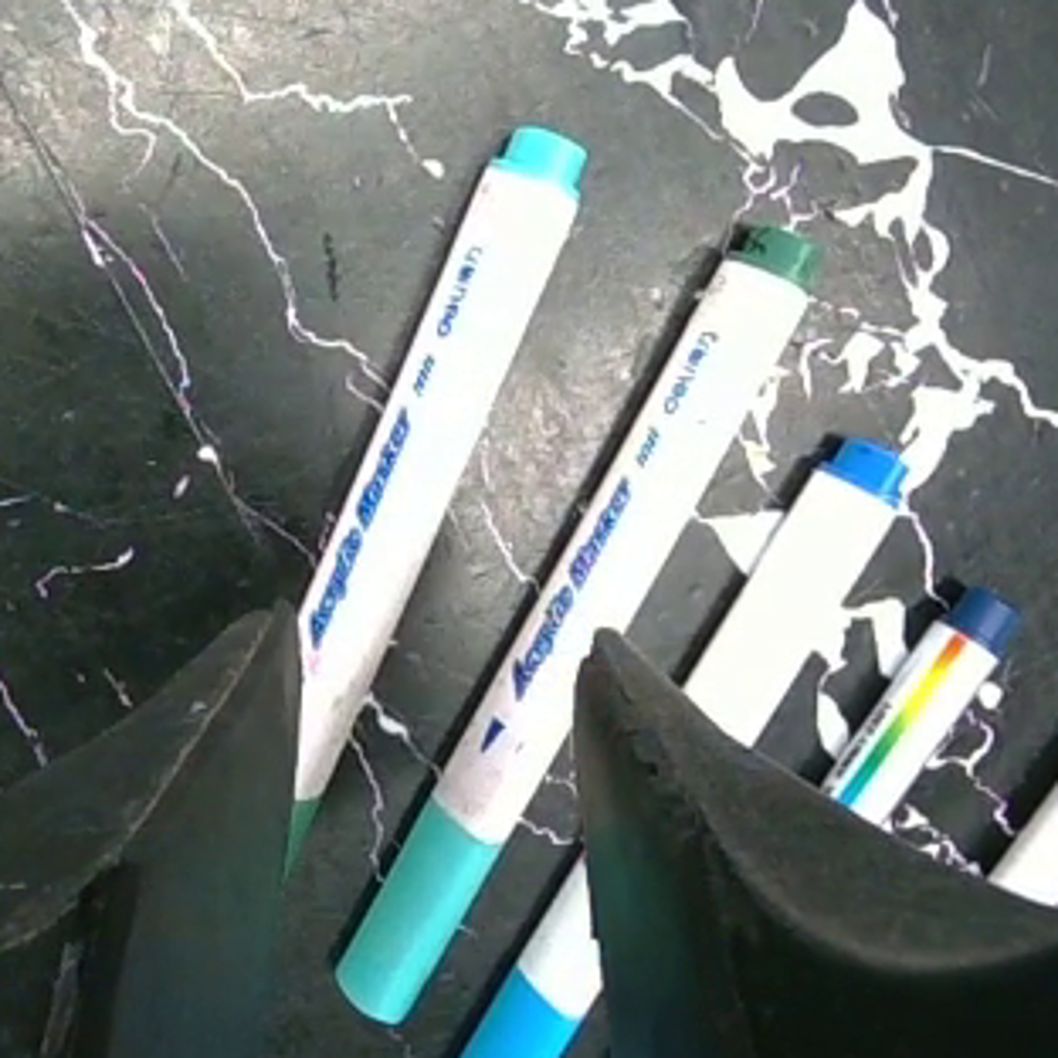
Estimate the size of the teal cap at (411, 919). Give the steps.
True span ≈ 2.9 cm
Edge pixels: (363, 1008), (463, 827)
Span in pixels = √((463 − 363)² + (1008 − 827)²) = 207 px
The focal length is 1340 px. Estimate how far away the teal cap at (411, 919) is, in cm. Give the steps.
Distance = focal length × true span ÷ span in pixels = 1340 × 2.9 ÷ 207 = 18.8 cm
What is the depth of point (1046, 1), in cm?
18.8
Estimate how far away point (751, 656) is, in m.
0.190
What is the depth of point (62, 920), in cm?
6.8
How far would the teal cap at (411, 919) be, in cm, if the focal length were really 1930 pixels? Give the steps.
Distance = focal length × true span ÷ span in pixels = 1930 × 2.9 ÷ 207 = 27.0 cm
